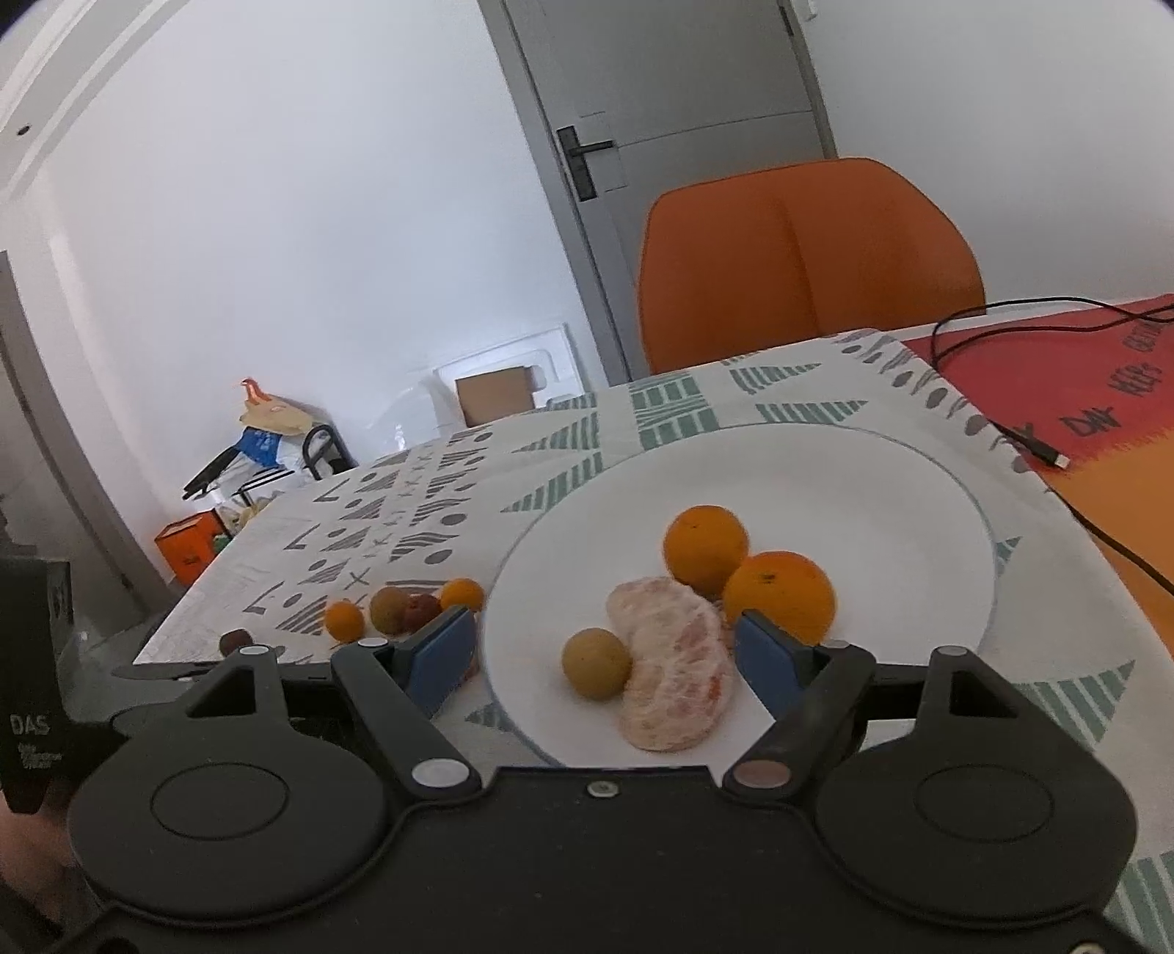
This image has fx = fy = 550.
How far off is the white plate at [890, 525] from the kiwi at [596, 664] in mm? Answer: approximately 137 mm
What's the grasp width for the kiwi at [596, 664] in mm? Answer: approximately 25 mm
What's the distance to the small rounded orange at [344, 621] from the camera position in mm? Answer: approximately 286 mm
